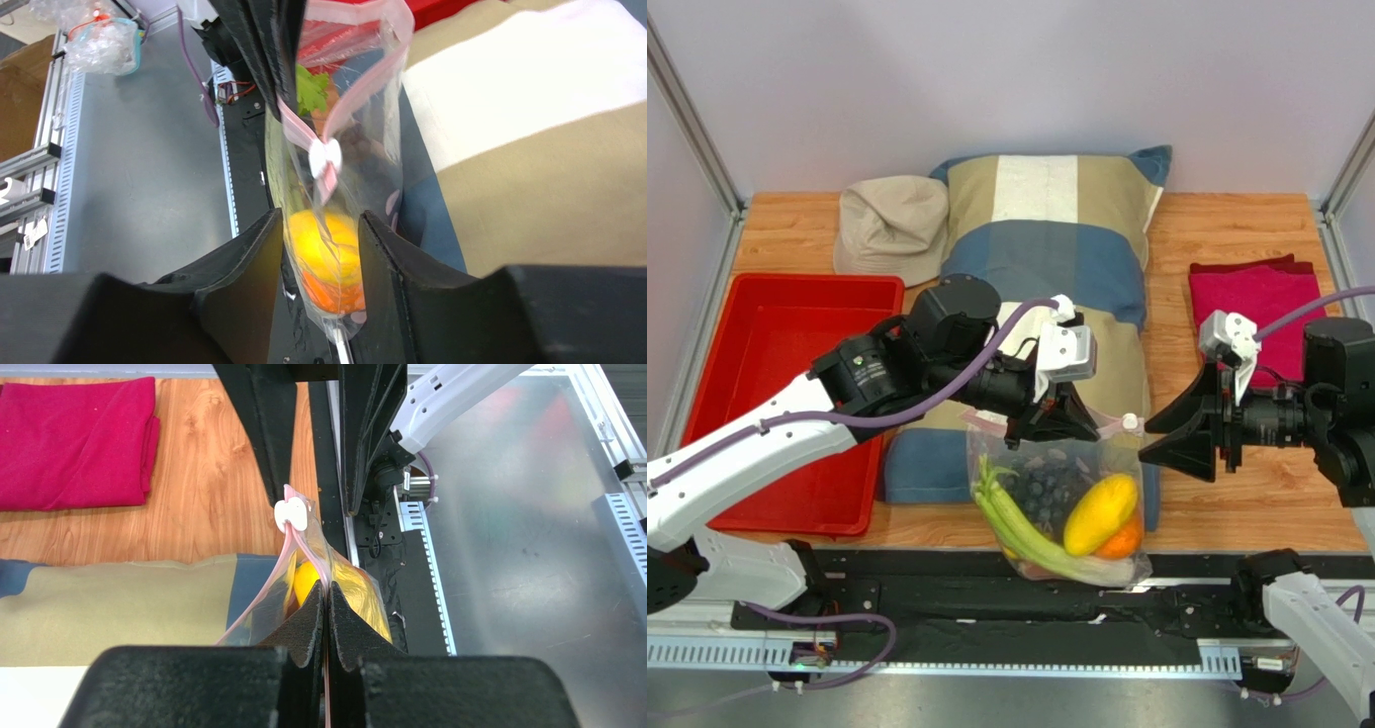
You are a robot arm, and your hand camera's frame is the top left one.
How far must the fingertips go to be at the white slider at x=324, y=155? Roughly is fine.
It measures 3 cm.

